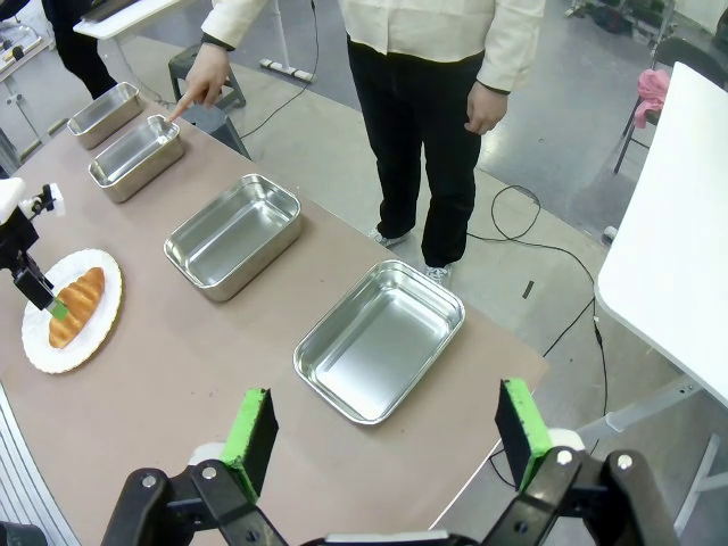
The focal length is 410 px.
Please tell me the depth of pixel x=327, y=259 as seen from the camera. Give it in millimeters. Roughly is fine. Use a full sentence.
Relative to the camera, pixel x=327, y=259 sits at a depth of 574 mm.
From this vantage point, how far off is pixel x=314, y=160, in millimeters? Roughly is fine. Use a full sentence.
The camera sees pixel x=314, y=160 at a depth of 2012 mm.
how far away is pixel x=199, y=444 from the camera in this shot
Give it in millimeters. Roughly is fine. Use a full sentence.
The distance from the camera to pixel x=199, y=444 is 439 mm.
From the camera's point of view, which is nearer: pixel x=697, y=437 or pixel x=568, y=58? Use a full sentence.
Looking at pixel x=697, y=437 and pixel x=568, y=58, what sits nearer the lens is pixel x=697, y=437.
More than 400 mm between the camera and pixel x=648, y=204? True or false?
true
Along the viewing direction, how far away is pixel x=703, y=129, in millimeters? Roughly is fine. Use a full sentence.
The distance between the lens and pixel x=703, y=129 is 759 mm.
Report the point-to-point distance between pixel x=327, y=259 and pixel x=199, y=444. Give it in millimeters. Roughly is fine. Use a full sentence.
The Euclidean distance from pixel x=327, y=259 to pixel x=199, y=444 measures 300 mm.
